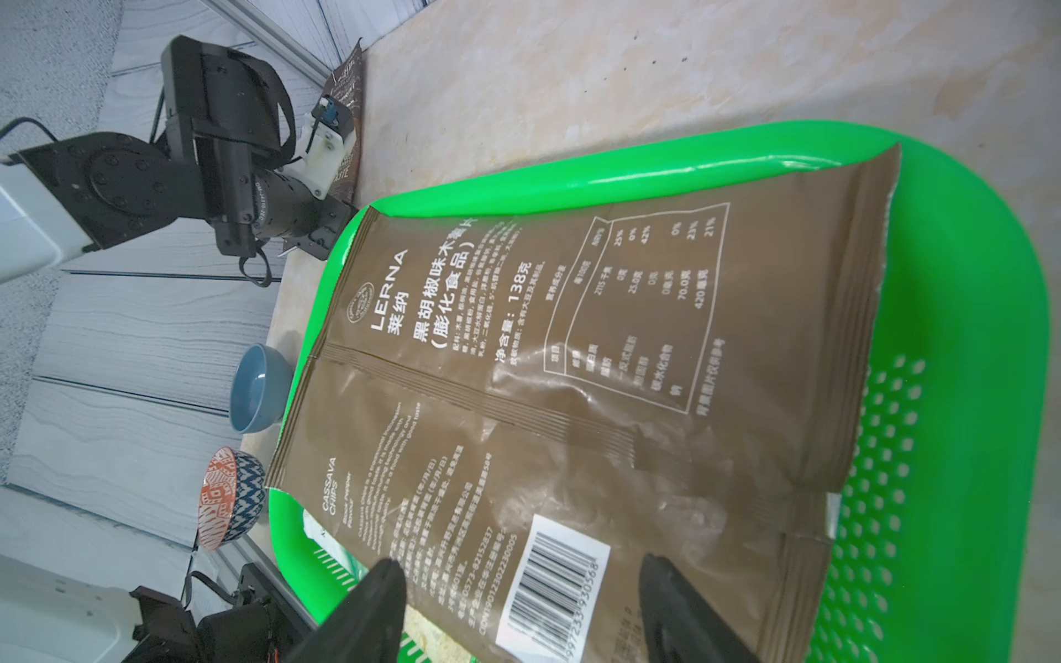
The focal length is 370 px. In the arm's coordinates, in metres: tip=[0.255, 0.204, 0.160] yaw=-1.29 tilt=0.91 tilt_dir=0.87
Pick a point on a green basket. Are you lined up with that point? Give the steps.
Green basket: pixel (919, 599)
Spot straight below the gripper: (610, 533)
Error right in the image ≈ 0.080 m
Error up in the image ≈ -0.007 m
Image right, in the arm's axes = (cos(yaw), sin(yaw)) = (cos(-1.29), sin(-1.29)) = (0.277, -0.961)
Image up, in the arm's axes = (-sin(yaw), cos(yaw)) = (0.961, 0.277)
Move = error right × image right + error up × image up = 0.080 × (0.277, -0.961) + (-0.007) × (0.961, 0.277) = (0.015, -0.079) m
Goal = tip + move = (0.255, 0.204) + (0.015, -0.079) = (0.270, 0.125) m
Length of the move = √(0.015² + (-0.079)²) = 0.080 m
Lined up (within 0.02 m)? 0.080 ≥ 0.02, so no
